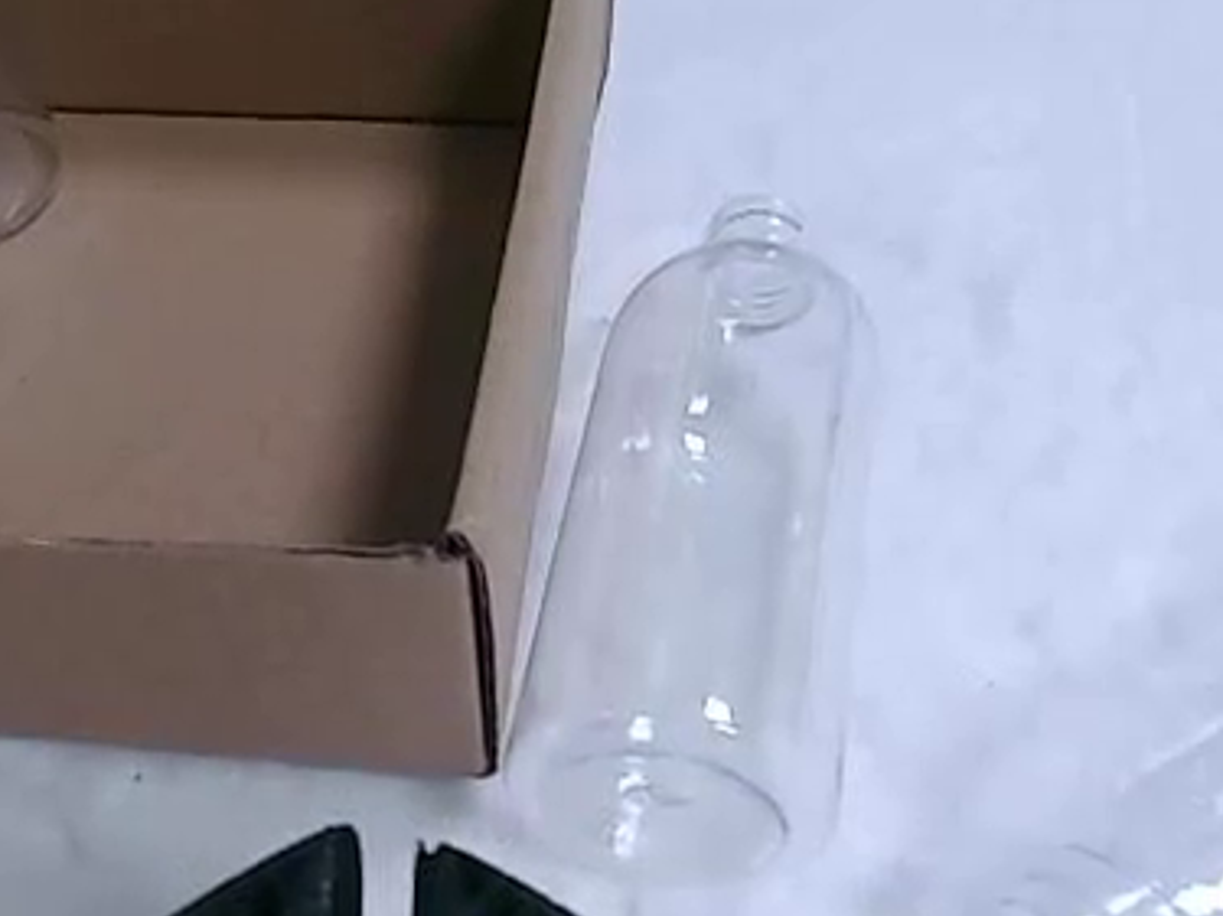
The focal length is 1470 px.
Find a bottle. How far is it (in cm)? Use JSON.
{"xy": [679, 748], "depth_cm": 21.9}
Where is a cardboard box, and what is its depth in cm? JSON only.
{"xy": [213, 503], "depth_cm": 25.3}
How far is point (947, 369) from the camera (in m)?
0.263
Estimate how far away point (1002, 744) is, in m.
0.219
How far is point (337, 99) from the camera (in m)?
0.305
